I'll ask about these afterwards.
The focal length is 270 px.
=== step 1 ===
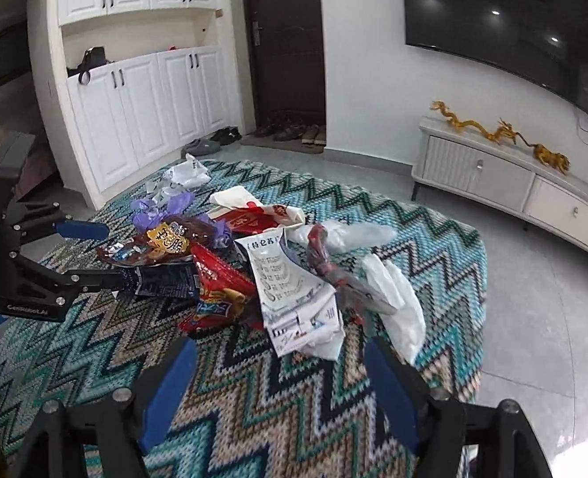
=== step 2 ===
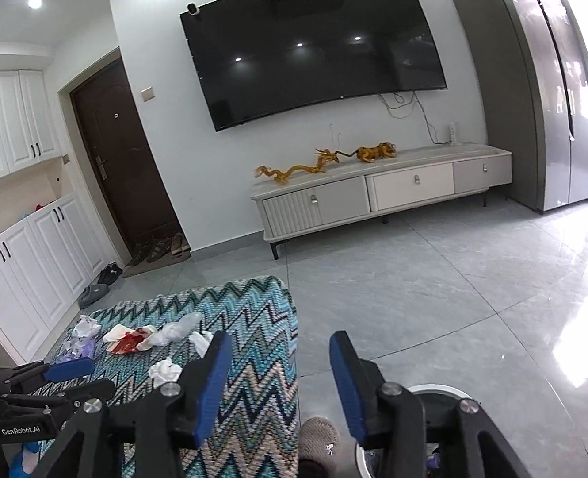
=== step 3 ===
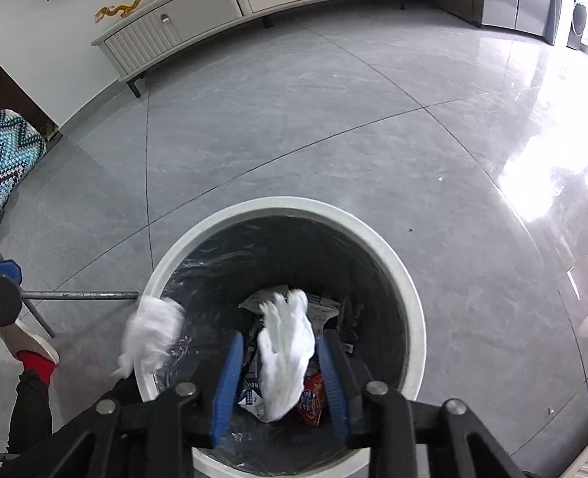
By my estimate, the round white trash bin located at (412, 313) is 6.8 inches from the camera.
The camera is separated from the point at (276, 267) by 12.6 inches.
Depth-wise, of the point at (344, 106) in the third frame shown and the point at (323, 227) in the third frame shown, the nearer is the point at (323, 227) in the third frame shown.
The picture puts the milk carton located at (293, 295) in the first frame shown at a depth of 7.1 inches.
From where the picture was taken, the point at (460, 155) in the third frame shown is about 21.1 inches away.
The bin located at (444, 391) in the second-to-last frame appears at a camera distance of 15.7 inches.
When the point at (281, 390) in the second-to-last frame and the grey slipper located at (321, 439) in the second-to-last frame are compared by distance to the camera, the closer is the point at (281, 390) in the second-to-last frame.
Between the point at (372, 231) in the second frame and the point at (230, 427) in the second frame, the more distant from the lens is the point at (372, 231) in the second frame.
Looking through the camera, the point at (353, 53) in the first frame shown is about 50.4 inches away.
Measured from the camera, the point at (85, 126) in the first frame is 47.9 inches away.
